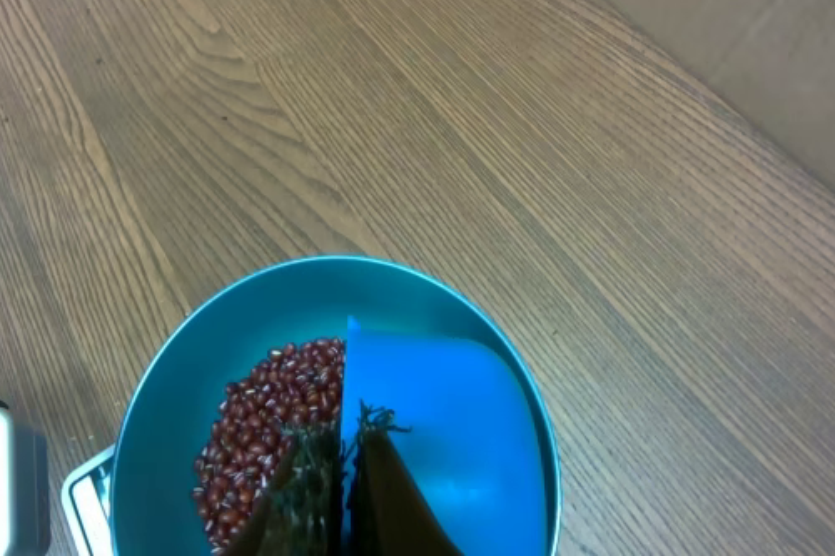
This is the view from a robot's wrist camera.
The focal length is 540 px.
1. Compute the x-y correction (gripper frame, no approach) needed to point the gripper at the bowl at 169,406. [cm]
Left by 8.1 centimetres, then down by 8.7 centimetres
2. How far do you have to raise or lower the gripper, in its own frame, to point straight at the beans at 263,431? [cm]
Down by 10.9 centimetres
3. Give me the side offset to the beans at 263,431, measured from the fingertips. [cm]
Left by 4.4 centimetres
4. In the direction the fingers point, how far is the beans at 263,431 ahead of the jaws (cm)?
12.3 centimetres
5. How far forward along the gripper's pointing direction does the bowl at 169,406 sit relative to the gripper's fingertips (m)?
0.113 metres
